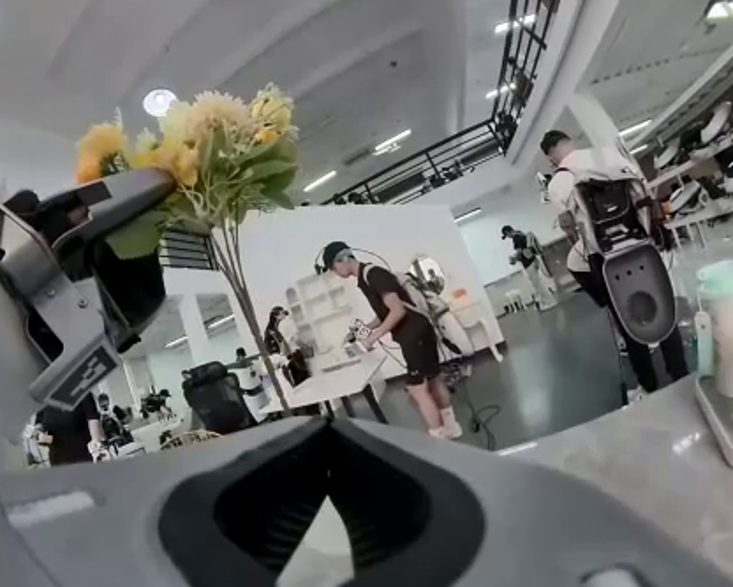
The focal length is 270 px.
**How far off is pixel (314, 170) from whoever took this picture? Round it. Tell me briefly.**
Close to 26 ft.

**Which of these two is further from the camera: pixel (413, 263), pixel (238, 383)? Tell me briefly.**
Pixel (413, 263) is farther.

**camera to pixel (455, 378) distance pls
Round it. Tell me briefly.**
Close to 10 ft.

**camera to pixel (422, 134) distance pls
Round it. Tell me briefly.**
Its depth is about 25 ft.

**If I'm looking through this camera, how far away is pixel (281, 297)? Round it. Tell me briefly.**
13 ft or so.

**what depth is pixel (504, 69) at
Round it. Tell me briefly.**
The depth is 11 ft.

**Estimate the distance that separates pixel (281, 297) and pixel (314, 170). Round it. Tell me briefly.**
approx 18 ft

